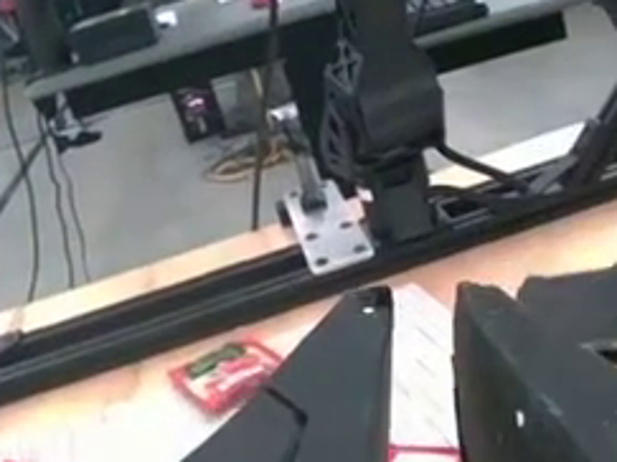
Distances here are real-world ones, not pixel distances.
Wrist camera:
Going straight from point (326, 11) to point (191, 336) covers 23.0 in.
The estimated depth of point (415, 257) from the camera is 24.7 in.
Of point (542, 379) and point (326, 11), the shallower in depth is point (542, 379).
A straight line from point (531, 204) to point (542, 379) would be 22.6 in long.
